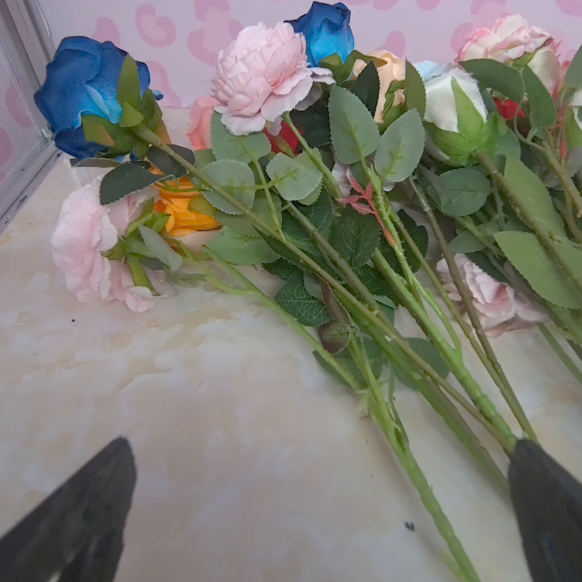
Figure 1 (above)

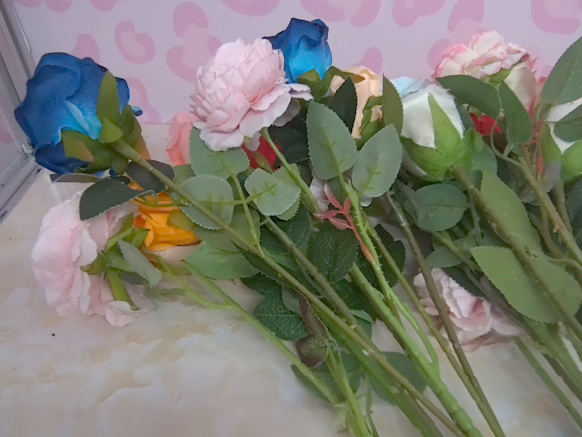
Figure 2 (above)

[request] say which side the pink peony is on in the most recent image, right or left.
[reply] Right
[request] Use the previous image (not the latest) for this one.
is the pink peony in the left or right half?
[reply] Right
